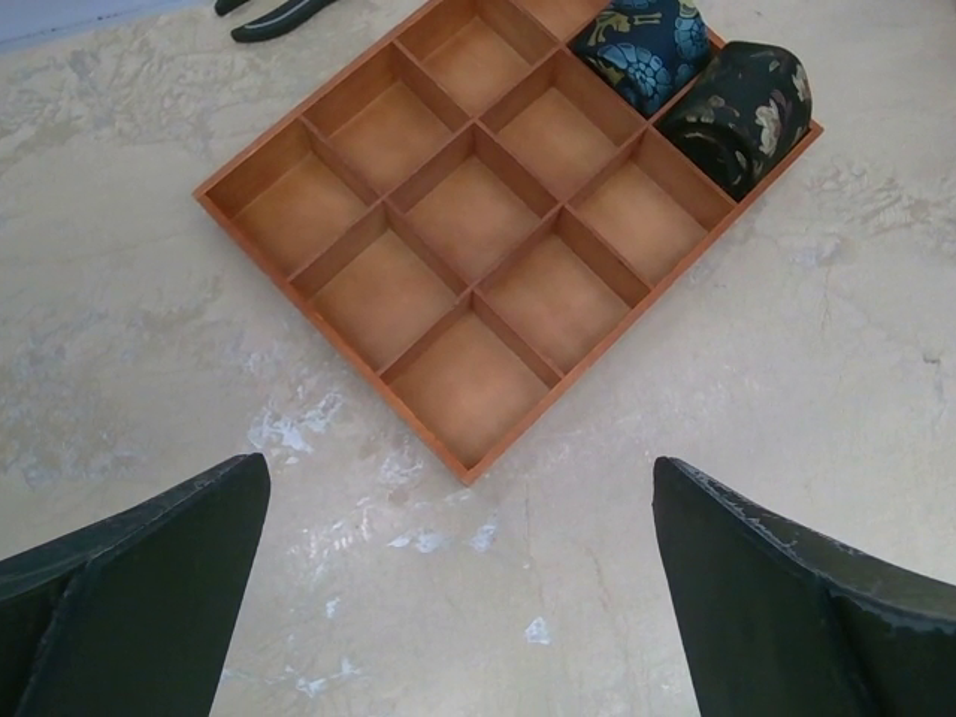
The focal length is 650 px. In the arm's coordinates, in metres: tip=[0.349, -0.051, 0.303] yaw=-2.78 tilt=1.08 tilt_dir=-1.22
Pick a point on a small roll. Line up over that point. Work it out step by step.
Small roll: pixel (738, 120)
Spot straight below the gripper: (465, 503)
Gap right in the picture ≈ 0.167 m
Gap up in the picture ≈ 0.230 m
Picture right, in the arm's axes = (cos(yaw), sin(yaw)) = (cos(-2.78), sin(-2.78)) = (-0.935, -0.354)
Picture up, in the arm's axes = (-sin(yaw), cos(yaw)) = (0.354, -0.935)
Move = gap right × picture right + gap up × picture up = 0.167 × (-0.935, -0.354) + 0.230 × (0.354, -0.935) = (-0.075, -0.274) m
Target = tip + move = (0.349, -0.051) + (-0.075, -0.274) = (0.274, -0.325) m
Length of the move = √((-0.075)² + (-0.274)²) = 0.284 m
Already lined up (within 0.02 m)? 0.284 ≥ 0.02, so no
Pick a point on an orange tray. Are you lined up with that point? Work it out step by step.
Orange tray: pixel (465, 208)
Spot straight below the gripper: (465, 503)
Gap right in the picture ≈ -0.002 m
Gap up in the picture ≈ 0.208 m
Picture right, in the arm's axes = (cos(yaw), sin(yaw)) = (cos(-2.78), sin(-2.78)) = (-0.935, -0.354)
Picture up, in the arm's axes = (-sin(yaw), cos(yaw)) = (0.354, -0.935)
Move = gap right × picture right + gap up × picture up = -0.002 × (-0.935, -0.354) + 0.208 × (0.354, -0.935) = (0.076, -0.194) m
Target = tip + move = (0.349, -0.051) + (0.076, -0.194) = (0.425, -0.245) m
Length of the move = √(0.076² + (-0.194)²) = 0.208 m
Lined up (within 0.02 m)? 0.208 ≥ 0.02, so no
